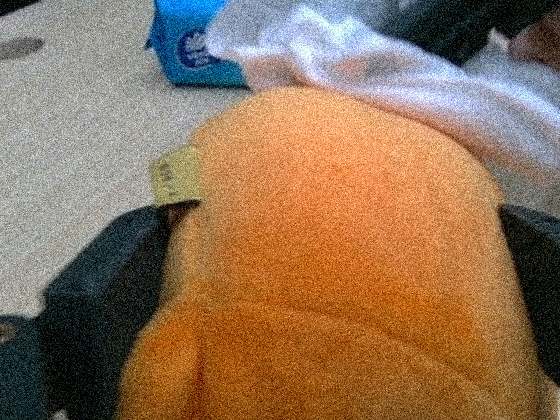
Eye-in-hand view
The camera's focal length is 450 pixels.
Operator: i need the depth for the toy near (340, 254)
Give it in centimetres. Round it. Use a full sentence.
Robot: The distance from the camera to the toy near (340, 254) is 7 centimeters.
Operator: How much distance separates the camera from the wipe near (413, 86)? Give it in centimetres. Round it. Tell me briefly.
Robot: The depth of the wipe near (413, 86) is 11 centimeters.
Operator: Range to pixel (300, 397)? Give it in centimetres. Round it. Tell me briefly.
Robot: Pixel (300, 397) sits 6 centimeters from the camera.
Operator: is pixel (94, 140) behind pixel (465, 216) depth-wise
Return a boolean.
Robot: True
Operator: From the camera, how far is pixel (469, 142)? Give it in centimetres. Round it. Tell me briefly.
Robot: The distance from the camera to pixel (469, 142) is 11 centimeters.
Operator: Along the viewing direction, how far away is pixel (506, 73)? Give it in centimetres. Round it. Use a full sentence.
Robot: The estimated depth of pixel (506, 73) from the camera is 13 centimeters.
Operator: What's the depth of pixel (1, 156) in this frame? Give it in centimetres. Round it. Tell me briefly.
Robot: The camera sees pixel (1, 156) at a depth of 29 centimeters.
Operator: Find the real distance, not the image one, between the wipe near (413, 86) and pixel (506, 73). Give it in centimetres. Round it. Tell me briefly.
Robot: Straight-line distance, the wipe near (413, 86) to pixel (506, 73): 4 centimeters.
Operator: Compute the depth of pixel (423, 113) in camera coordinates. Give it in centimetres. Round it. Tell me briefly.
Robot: Along the camera's viewing axis, pixel (423, 113) is 11 centimeters out.
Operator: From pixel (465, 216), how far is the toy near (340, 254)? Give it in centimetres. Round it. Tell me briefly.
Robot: Straight-line distance, pixel (465, 216) to the toy near (340, 254): 3 centimeters.
